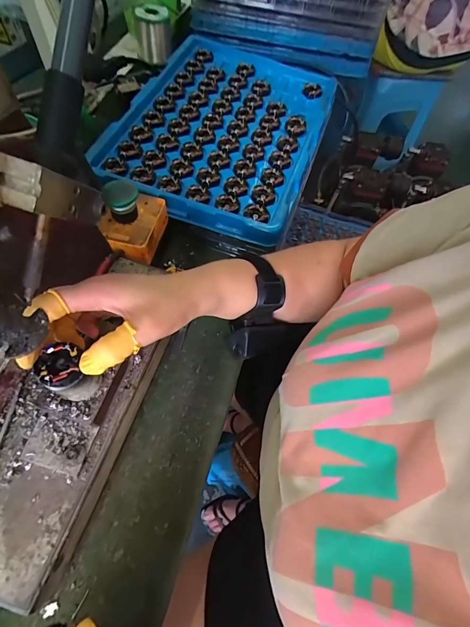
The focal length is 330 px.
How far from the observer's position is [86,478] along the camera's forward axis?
26.5cm

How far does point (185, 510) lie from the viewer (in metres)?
0.302

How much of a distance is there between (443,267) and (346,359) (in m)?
0.091

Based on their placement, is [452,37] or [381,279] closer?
[381,279]

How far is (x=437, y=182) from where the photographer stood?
2.814ft

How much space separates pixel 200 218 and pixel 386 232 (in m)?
0.217

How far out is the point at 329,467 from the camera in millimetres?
244

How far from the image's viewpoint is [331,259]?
0.348 metres

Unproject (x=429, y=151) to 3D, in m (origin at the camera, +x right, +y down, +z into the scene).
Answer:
(0.542, -0.451, 0.906)

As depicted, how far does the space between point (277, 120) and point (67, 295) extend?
443mm

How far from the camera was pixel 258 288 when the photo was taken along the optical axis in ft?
1.009

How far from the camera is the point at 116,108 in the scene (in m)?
0.560

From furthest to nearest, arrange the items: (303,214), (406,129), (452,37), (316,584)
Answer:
1. (406,129)
2. (452,37)
3. (303,214)
4. (316,584)

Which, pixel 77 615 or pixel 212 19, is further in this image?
pixel 212 19

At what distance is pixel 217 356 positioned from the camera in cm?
37.1

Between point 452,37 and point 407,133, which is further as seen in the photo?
point 407,133

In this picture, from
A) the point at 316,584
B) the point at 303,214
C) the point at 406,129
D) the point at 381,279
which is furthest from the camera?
the point at 406,129

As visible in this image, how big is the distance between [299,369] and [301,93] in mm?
508

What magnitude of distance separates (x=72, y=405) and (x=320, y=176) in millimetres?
980

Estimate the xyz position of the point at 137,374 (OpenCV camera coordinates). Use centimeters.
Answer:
(-9.1, 5.8, 30.6)

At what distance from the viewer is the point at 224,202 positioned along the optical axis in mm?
416

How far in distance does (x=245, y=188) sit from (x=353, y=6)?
0.537m

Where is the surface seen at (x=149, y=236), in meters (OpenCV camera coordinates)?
(-0.095, -0.086, 0.365)
